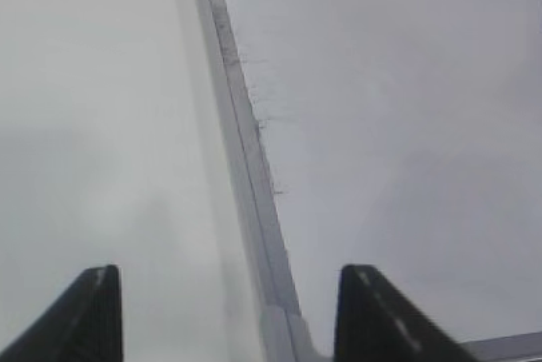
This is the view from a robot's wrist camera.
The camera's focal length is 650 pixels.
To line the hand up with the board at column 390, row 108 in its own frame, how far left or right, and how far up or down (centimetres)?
10.2 cm to the right; 5.3 cm down
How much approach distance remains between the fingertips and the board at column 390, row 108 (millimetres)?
279 mm
